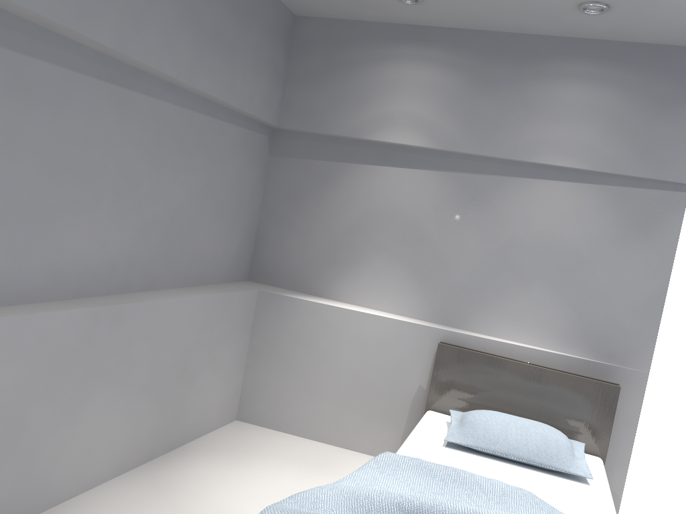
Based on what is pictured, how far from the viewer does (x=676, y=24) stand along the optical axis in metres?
3.05

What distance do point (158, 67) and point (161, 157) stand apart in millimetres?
503

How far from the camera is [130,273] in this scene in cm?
303

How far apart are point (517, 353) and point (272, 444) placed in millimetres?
1609

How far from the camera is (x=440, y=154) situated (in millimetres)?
3810

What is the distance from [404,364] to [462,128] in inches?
59.9

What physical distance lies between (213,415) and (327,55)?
8.02 ft

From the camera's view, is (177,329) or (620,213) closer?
(177,329)

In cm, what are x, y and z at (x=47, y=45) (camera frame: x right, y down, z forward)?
(-115, -82, 231)

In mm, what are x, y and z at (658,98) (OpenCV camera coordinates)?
(1788, -901, 3363)

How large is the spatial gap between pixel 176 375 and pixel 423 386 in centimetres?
150

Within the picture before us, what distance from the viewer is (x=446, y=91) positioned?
3.71 metres

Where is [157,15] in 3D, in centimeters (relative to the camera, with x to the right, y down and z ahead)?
(-83, -109, 268)

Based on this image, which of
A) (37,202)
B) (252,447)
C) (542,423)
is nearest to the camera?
(37,202)

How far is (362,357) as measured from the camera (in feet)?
12.5

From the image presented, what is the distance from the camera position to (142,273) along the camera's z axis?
123 inches

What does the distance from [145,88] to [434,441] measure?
7.48ft

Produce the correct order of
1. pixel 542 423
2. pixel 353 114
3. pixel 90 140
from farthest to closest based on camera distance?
pixel 353 114, pixel 542 423, pixel 90 140

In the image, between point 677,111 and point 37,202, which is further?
point 677,111

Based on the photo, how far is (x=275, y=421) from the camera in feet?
12.9

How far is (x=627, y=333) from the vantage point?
347cm

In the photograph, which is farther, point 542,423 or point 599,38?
point 599,38

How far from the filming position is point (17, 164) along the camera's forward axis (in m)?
2.28
